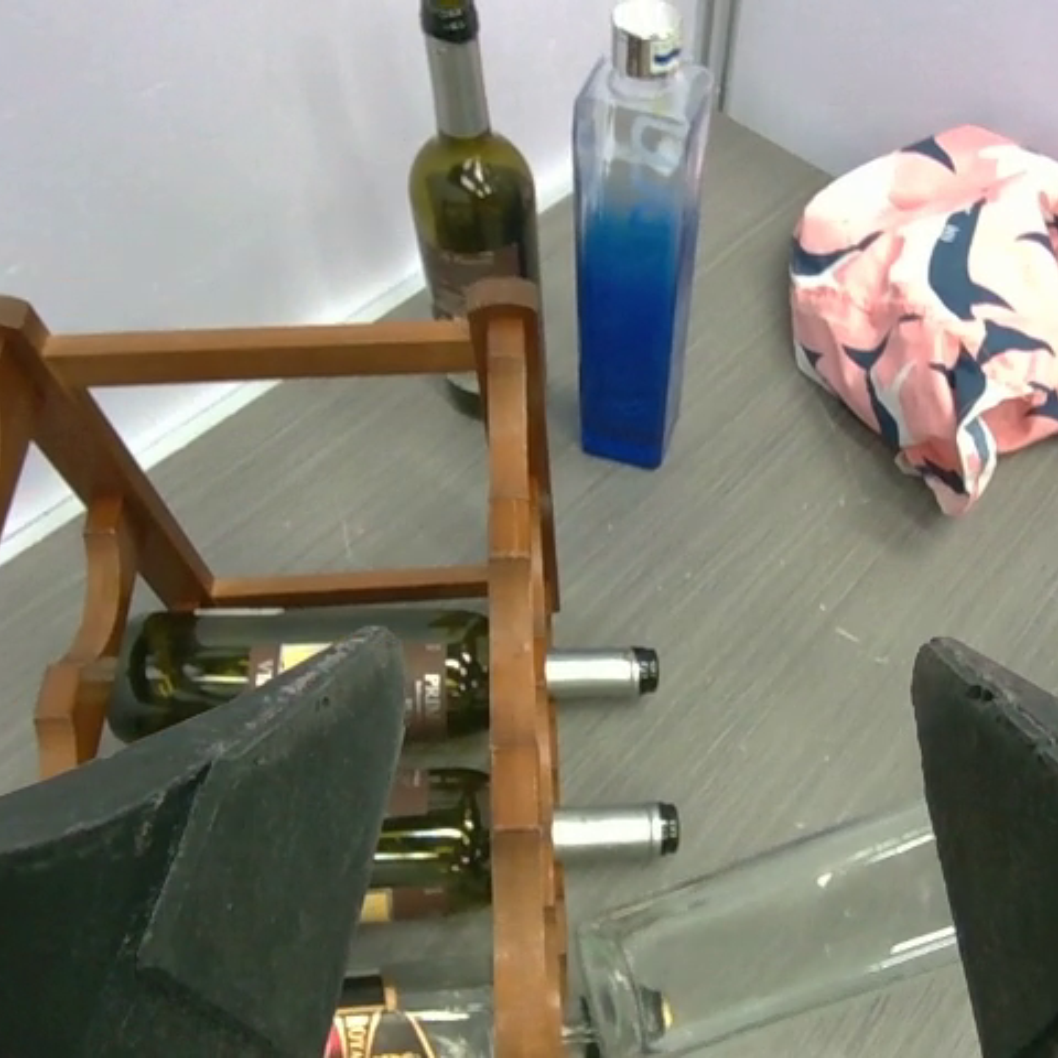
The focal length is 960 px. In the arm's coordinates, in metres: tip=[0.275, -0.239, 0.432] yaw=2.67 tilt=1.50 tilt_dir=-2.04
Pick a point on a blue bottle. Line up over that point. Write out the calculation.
Blue bottle: at (646, 98)
Going straight down, the gripper lands at: (628, 1040)
Gap right in the picture ~ -0.003 m
Gap up in the picture ~ 0.362 m
Picture right, in the arm's axes = (cos(yaw), sin(yaw)) = (cos(2.67), sin(2.67)) = (-0.891, 0.454)
Picture up, in the arm's axes = (-sin(yaw), cos(yaw)) = (-0.454, -0.891)
Move = gap right * picture right + gap up * picture up = -0.003 * (-0.891, 0.454) + 0.362 * (-0.454, -0.891) = (-0.162, -0.324) m
Goal = tip + move = (0.275, -0.239) + (-0.162, -0.324) = (0.113, -0.563) m
Distance to move = sqrt((-0.162)**2 + (-0.324)**2) = 0.362 m
Already lined up (within 0.02 m)? 0.362 >= 0.02, so no
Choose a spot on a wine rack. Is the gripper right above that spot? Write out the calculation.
Wine rack: at (29, 373)
Going straight down, the gripper lands at: (628, 1040)
Gap right in the picture ~ -0.255 m
Gap up in the picture ~ 0.209 m
Picture right, in the arm's axes = (cos(yaw), sin(yaw)) = (cos(2.67), sin(2.67)) = (-0.891, 0.454)
Picture up, in the arm's axes = (-sin(yaw), cos(yaw)) = (-0.454, -0.891)
Move = gap right * picture right + gap up * picture up = -0.255 * (-0.891, 0.454) + 0.209 * (-0.454, -0.891) = (0.132, -0.302) m
Goal = tip + move = (0.275, -0.239) + (0.132, -0.302) = (0.407, -0.541) m
Distance to move = sqrt(0.132**2 + (-0.302)**2) = 0.330 m
Lined up (within 0.02 m)? 0.330 >= 0.02, so no
